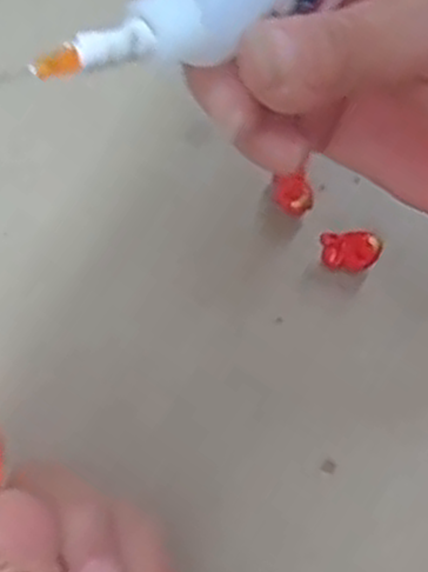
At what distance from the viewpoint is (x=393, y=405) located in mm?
303

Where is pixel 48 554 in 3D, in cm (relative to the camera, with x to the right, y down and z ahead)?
(-3.9, 6.3, 21.2)

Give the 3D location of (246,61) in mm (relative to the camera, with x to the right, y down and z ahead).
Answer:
(8, -54, 212)

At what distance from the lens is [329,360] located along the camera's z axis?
30.8 cm

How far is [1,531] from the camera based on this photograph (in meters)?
0.207

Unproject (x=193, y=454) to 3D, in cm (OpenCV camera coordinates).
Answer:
(-0.7, 5.6, 29.8)

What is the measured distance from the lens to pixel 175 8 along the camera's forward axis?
0.201 metres

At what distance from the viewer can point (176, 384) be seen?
30.5 cm

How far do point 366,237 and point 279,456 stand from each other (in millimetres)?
82

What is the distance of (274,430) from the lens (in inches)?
11.88

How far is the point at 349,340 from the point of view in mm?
311

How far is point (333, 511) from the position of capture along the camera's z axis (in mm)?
294

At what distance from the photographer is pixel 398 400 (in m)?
0.304
